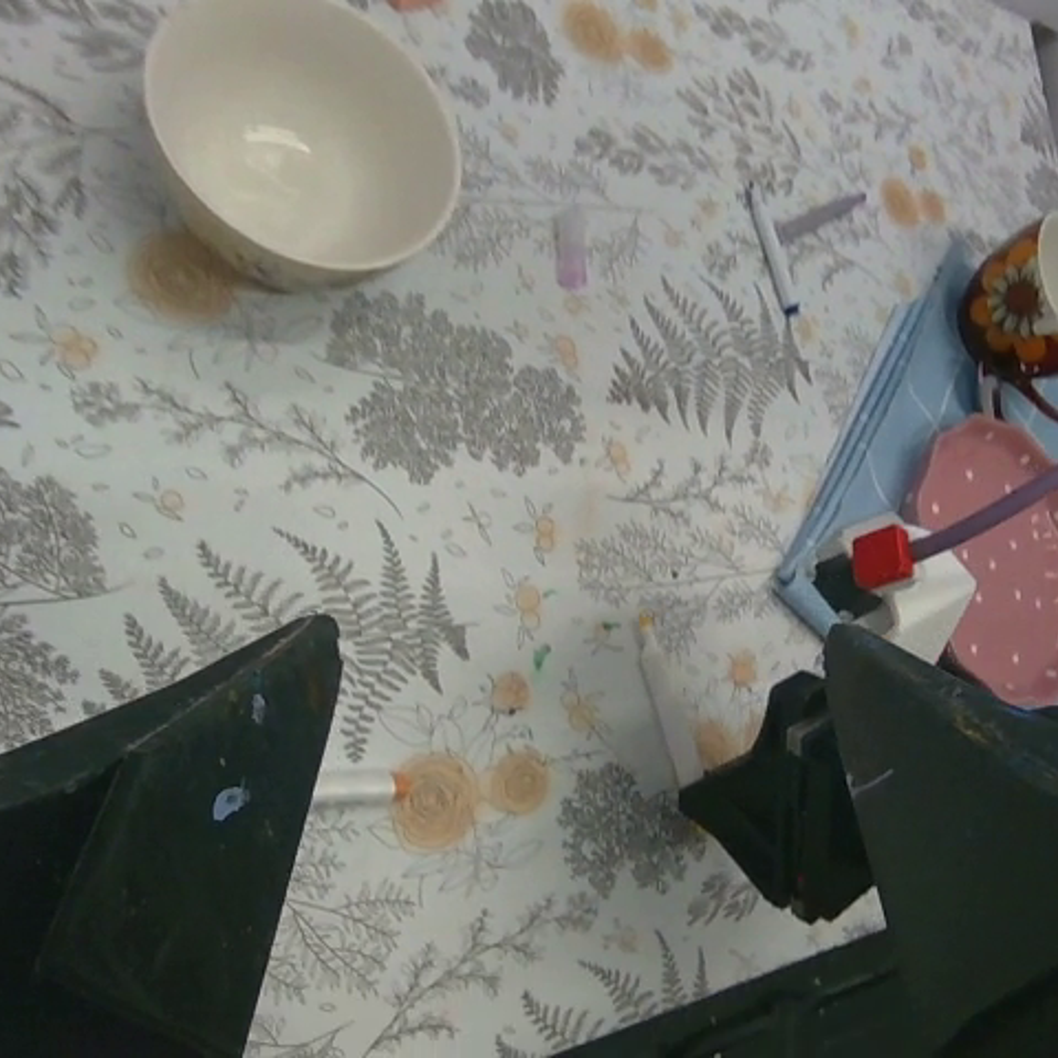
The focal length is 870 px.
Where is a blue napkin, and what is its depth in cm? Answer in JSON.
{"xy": [920, 384], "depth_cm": 58.4}
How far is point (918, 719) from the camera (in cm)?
10.7
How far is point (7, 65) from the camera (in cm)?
32.7
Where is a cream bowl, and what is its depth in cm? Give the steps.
Location: (303, 131)
Endpoints: (157, 144), (457, 144)
Apparent size = 457 − 157 = 300 px
Actual size ≈ 11.2 cm
Distance from the camera = focal length × actual size / apparent size = 870 × 11.2 / 300 = 32.5 cm
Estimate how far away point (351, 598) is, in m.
0.36
